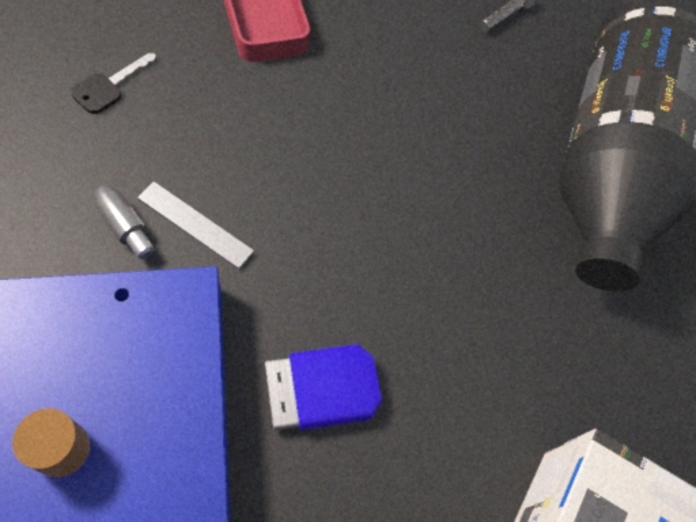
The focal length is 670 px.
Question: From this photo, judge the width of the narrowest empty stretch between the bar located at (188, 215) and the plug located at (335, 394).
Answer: ~5.3 cm

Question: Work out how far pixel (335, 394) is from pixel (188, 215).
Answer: ~12.4 cm

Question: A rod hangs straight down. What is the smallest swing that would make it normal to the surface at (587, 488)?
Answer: ~0 degrees

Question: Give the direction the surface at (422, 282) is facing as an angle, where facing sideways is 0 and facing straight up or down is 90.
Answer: ~90 degrees

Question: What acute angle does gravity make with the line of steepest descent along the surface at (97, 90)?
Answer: ~89 degrees

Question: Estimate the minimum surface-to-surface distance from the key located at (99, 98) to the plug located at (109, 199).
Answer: ~5.5 cm

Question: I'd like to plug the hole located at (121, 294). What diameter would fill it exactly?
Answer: ~0.7 cm

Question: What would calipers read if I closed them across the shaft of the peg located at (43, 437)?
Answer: ~2.2 cm

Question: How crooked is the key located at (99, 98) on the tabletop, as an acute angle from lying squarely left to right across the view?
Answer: ~47 degrees

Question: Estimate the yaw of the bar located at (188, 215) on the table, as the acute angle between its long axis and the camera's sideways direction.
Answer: ~35 degrees

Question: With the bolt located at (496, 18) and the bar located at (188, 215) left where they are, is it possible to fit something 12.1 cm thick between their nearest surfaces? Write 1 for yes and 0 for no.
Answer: 1

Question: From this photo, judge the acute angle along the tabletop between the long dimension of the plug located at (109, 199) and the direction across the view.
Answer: ~52 degrees

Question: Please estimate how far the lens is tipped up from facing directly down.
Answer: ~26 degrees

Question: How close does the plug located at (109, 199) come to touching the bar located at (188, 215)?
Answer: ~0.7 cm

